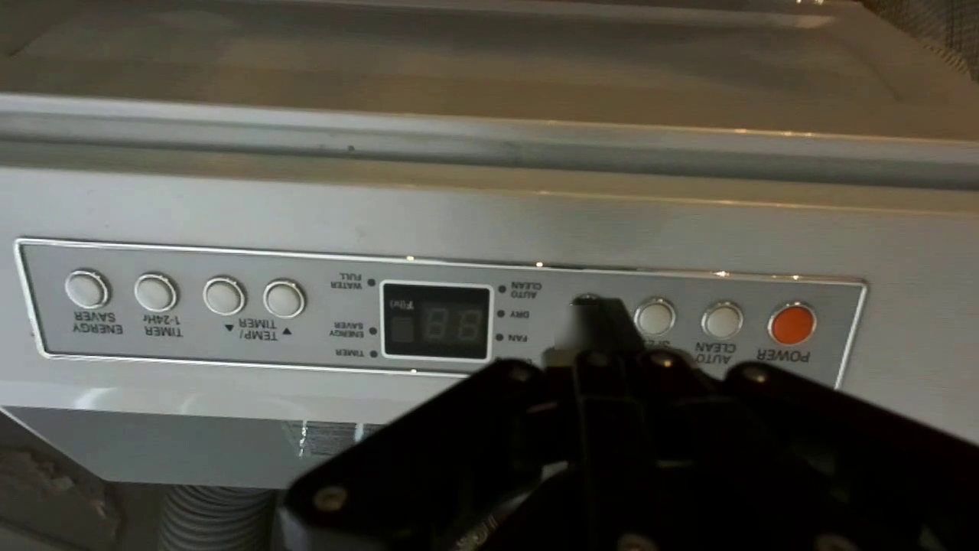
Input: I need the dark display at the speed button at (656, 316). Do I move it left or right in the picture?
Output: right
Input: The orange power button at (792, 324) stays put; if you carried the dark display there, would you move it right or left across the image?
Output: right
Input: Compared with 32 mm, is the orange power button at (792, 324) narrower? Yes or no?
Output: yes
